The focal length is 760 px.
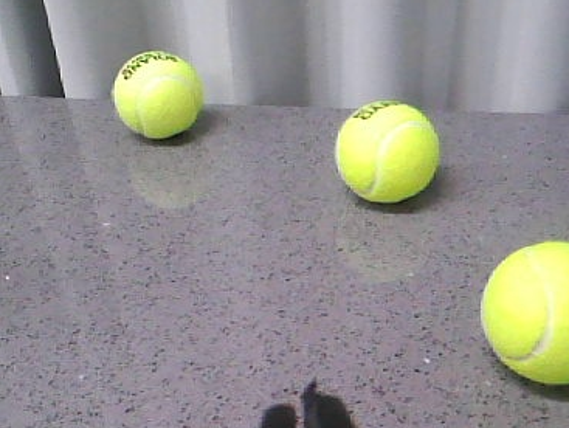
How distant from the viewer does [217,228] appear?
0.502 metres

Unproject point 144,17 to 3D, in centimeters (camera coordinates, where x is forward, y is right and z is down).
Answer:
(69.4, -12.5, -17.5)

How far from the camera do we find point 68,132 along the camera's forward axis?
2.107 ft

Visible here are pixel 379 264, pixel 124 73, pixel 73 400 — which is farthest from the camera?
pixel 124 73

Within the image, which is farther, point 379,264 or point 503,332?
point 379,264

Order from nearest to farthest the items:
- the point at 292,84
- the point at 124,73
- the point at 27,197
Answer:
the point at 27,197
the point at 124,73
the point at 292,84

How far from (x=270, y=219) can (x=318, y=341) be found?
0.420 feet

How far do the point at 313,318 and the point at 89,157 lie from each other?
26.9 centimetres

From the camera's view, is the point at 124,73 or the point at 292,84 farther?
the point at 292,84

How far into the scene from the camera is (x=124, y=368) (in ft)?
1.281

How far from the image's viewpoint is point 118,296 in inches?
17.43

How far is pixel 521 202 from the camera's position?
511 millimetres

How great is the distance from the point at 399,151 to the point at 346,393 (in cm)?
17.4

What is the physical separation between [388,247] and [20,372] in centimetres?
22.4

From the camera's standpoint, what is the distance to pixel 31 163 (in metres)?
0.596

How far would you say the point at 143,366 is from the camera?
1.283ft

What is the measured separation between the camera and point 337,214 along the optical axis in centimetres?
50.9

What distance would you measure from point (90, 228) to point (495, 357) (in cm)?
27.5

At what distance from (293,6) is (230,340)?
0.349 meters

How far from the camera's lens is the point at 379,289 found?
0.437m

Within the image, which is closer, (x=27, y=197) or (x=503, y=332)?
(x=503, y=332)

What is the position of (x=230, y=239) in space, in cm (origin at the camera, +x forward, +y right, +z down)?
(49.0, -3.5, 1.6)

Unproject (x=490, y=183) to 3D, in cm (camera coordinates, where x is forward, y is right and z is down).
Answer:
(53.3, 14.4, -2.1)
